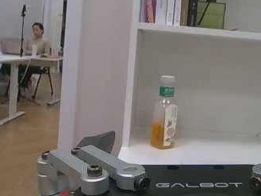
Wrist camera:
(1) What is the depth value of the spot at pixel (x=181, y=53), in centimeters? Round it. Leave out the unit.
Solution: 107
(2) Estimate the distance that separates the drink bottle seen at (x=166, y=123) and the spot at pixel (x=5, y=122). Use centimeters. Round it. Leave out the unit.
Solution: 323
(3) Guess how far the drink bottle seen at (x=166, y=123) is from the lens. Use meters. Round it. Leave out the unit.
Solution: 0.88
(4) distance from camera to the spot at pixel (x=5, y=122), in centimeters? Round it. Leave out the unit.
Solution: 375
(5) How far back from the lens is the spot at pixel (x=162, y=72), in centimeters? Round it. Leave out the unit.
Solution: 109
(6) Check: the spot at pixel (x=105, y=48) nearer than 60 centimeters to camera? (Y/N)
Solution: N.
